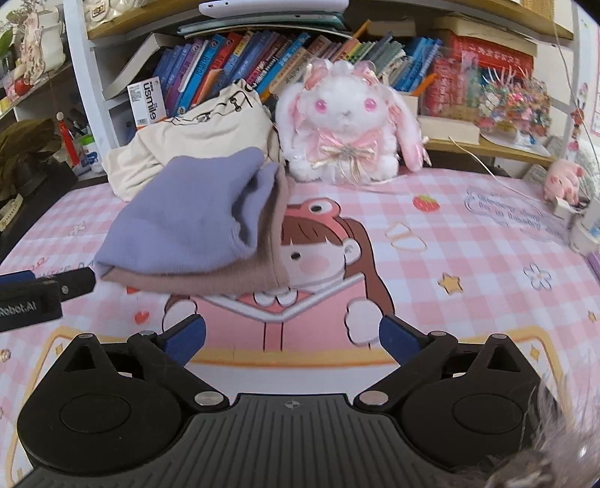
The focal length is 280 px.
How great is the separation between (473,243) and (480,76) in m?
0.337

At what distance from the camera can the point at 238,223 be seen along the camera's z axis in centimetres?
21.4

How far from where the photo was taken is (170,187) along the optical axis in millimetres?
288

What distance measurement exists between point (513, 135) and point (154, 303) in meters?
0.650

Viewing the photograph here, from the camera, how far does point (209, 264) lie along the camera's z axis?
209 mm

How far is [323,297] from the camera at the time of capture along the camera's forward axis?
23.7 centimetres

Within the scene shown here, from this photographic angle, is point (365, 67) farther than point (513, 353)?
Yes

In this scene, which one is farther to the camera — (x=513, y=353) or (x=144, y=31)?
(x=144, y=31)

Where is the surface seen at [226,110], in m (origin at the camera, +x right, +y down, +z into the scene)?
(-0.107, -0.236, 0.423)

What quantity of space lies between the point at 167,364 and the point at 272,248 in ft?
0.534

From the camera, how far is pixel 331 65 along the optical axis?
292 millimetres

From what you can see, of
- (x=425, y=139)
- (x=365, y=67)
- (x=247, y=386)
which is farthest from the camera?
(x=425, y=139)

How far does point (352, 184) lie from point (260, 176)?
138 mm

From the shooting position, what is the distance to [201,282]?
0.777ft

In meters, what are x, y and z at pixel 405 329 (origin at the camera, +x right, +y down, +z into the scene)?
(0.049, 0.033, 0.108)

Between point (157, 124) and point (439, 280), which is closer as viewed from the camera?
point (439, 280)

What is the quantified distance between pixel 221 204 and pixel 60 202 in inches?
20.57

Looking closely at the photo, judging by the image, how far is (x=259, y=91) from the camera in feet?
1.439

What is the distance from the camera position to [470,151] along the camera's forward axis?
38.9 centimetres

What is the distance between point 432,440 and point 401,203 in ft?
1.098

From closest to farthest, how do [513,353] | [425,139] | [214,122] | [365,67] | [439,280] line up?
[513,353] < [439,280] < [365,67] < [425,139] < [214,122]

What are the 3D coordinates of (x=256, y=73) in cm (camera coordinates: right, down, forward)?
(-5.7, -30.7, 41.4)

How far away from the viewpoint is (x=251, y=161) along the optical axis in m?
0.326
